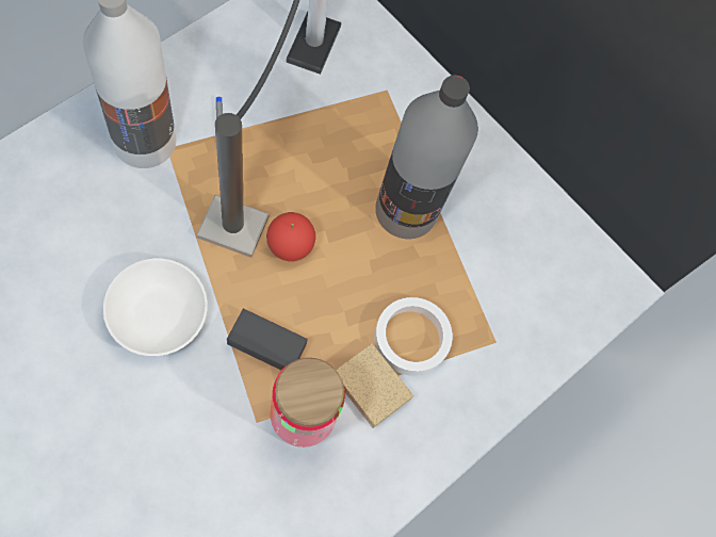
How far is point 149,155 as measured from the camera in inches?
45.28

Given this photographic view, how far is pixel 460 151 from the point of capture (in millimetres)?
975

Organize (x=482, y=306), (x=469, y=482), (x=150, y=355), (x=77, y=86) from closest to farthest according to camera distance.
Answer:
(x=150, y=355) → (x=482, y=306) → (x=469, y=482) → (x=77, y=86)

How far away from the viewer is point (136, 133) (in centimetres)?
109.3

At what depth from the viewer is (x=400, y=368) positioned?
1.100m

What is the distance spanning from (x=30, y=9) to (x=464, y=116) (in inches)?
54.94

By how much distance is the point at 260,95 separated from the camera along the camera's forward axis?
124.5 cm

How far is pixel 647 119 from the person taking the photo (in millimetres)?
1249

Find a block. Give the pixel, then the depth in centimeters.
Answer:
[265,340], 108.5 centimeters

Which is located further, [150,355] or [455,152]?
[150,355]

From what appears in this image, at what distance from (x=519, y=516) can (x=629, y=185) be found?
27.03 inches

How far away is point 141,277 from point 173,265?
4.5 cm

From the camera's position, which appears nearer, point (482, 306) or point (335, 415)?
point (335, 415)

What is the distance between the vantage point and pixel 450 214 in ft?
3.974

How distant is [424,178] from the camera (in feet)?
3.350

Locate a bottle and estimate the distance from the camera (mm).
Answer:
(131,83), 989 mm

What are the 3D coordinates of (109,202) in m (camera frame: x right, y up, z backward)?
(-0.339, 0.089, -1.158)

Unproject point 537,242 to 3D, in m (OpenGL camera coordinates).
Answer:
(0.251, 0.037, -1.211)

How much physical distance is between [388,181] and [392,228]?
3.77 inches
